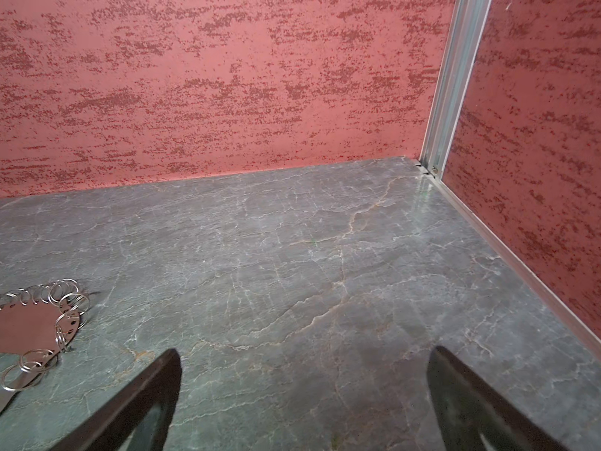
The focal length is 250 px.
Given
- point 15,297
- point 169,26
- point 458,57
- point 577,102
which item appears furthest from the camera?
point 458,57

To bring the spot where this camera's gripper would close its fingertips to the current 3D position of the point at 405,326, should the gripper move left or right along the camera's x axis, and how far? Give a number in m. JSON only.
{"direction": "right", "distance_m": 0.091}

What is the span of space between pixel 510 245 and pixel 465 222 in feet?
0.29

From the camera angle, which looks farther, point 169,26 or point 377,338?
point 169,26

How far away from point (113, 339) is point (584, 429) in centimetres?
35.0

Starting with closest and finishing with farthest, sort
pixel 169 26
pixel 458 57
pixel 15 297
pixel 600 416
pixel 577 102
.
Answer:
pixel 600 416, pixel 577 102, pixel 15 297, pixel 169 26, pixel 458 57

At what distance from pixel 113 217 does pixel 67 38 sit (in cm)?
23.2

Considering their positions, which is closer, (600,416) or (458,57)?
(600,416)

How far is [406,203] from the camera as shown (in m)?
0.35

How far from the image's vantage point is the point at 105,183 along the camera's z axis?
46.9cm

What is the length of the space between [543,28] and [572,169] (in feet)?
0.48

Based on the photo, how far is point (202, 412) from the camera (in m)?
0.18

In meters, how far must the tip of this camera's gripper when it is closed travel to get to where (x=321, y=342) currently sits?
0.13

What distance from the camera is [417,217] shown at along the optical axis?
12.75 inches

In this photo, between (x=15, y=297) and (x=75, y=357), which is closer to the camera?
(x=75, y=357)

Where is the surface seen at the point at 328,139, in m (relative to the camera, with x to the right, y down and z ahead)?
(0.050, -0.144, 0.450)

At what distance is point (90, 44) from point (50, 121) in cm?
14.2

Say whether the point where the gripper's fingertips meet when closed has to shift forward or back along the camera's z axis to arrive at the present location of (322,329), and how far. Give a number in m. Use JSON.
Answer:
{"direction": "forward", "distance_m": 0.127}

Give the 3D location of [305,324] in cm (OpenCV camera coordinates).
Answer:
(0.5, 8.2, 22.7)

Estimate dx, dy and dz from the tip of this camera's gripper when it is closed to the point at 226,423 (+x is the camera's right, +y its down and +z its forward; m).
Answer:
(-0.049, 0.078, 0.081)

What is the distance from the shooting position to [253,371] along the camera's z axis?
0.20 m

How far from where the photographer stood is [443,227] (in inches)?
12.12

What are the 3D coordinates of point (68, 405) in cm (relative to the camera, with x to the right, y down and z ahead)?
(-17.1, 12.4, 19.1)

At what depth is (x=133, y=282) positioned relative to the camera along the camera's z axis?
0.28 meters

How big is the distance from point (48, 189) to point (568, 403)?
28.88 inches

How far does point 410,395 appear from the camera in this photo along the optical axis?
0.595 ft

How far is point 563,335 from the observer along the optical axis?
0.20 m
